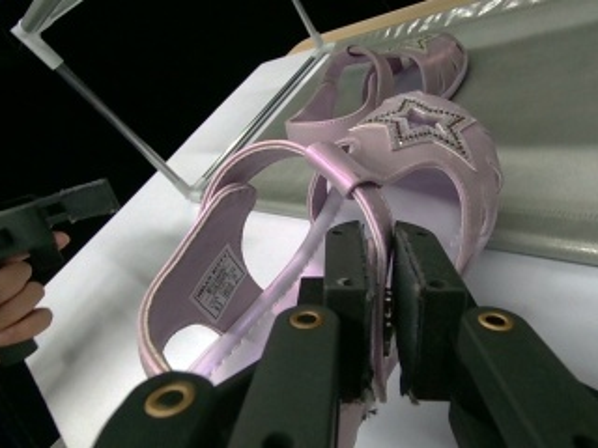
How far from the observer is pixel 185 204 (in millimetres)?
445

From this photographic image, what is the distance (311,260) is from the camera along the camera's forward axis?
16.4 cm

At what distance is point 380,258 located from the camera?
3.63 inches

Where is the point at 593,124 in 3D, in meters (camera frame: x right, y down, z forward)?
(0.157, -0.053, 0.202)

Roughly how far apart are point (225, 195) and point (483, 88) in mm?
212

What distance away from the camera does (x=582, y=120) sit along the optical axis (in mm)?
208

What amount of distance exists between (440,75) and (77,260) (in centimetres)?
47.0

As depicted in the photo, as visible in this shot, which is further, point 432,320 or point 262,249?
point 262,249

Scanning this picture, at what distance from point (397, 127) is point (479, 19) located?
27.1cm

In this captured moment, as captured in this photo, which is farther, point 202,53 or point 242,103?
point 202,53

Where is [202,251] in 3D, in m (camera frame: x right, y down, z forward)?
(-0.038, 0.011, 0.166)

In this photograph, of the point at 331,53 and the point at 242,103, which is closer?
the point at 331,53

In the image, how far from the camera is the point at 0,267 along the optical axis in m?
0.29

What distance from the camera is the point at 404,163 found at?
12.7cm

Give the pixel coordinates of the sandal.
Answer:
(333,215)

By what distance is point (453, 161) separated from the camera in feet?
0.42

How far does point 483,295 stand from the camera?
0.589ft

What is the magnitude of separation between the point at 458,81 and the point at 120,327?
13.26 inches
